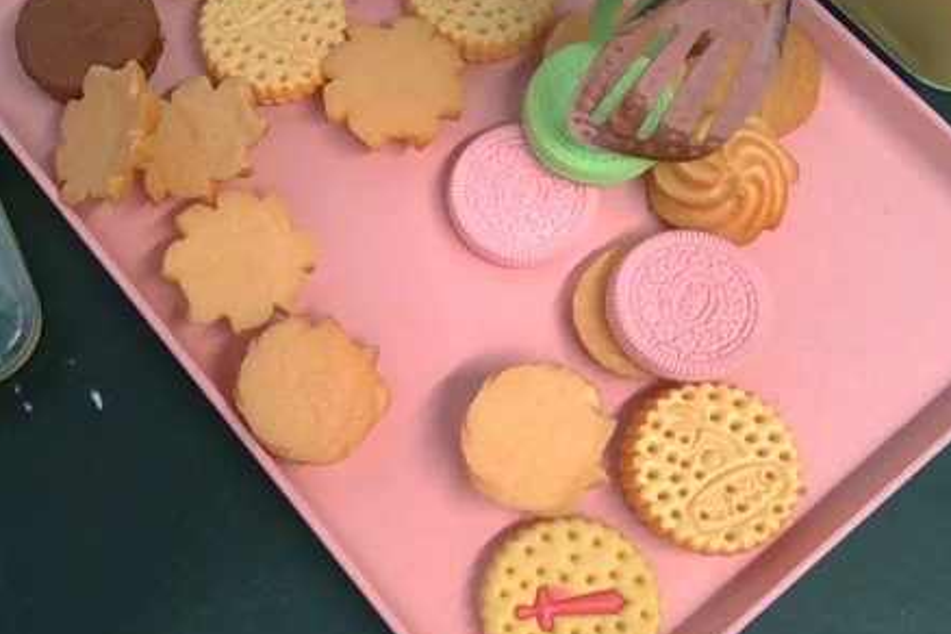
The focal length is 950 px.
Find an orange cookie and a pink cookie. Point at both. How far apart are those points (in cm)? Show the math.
Orange cookie: pixel (535, 426), depth ≈ 25.4 cm
Pink cookie: pixel (522, 209), depth ≈ 27.6 cm
Difference in the image plane ≈ 6.3 cm
Depth difference = 27.6 - 25.4 = 2.2 cm
Straight-line distance = √(difference in the image plane² + depth difference²) = √(6.3² + 2.2²) = 6.7 cm
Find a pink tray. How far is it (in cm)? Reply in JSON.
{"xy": [913, 259], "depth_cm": 27.5}
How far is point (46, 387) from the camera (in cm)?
27.8
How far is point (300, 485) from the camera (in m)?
0.265
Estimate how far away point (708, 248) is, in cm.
26.7
